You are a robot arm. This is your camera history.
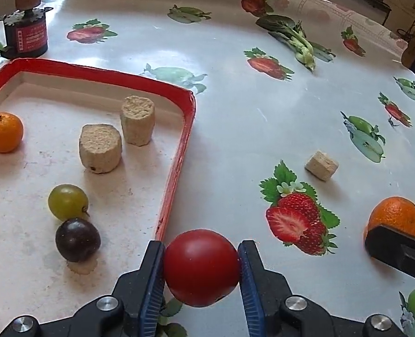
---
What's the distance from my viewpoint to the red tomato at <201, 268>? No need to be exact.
10 cm

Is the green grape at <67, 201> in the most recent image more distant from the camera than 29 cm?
No

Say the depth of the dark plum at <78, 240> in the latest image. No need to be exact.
15 cm

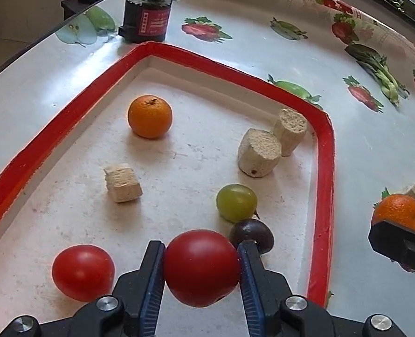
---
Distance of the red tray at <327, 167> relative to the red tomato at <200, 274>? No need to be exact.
17 cm

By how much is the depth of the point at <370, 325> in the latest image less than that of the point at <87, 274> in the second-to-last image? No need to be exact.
10 cm

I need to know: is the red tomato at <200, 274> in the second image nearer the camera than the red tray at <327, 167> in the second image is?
Yes

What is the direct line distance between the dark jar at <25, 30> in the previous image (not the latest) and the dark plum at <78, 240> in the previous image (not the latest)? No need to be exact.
28 cm

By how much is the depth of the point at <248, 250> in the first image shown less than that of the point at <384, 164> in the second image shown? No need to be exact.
19 cm

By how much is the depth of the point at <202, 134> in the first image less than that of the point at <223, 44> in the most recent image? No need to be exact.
10 cm

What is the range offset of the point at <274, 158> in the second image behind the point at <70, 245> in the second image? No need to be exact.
5 cm

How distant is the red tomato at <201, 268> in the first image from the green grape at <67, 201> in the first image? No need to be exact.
11 cm

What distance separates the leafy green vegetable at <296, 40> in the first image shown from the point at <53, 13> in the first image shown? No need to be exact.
43 cm

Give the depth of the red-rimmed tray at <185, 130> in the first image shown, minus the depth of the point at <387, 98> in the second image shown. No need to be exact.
-20 cm

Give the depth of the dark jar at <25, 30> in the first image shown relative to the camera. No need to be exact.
26 cm

